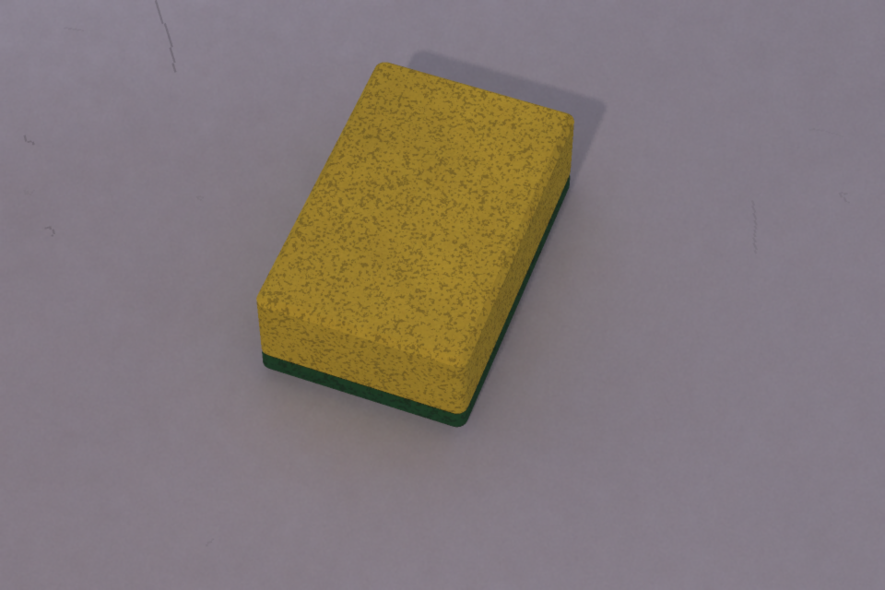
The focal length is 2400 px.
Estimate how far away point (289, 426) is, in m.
0.678
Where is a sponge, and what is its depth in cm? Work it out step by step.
Location: (417, 243)
Endpoints: (347, 393), (479, 89)
Span in the image = √((479 − 347)² + (393 − 89)²) = 331 px
Actual span ≈ 10.0 cm
Depth = focal length × actual span ÷ span in the image = 2400 × 10.0 ÷ 331 = 72.5 cm
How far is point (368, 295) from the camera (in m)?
0.664
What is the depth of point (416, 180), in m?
0.688
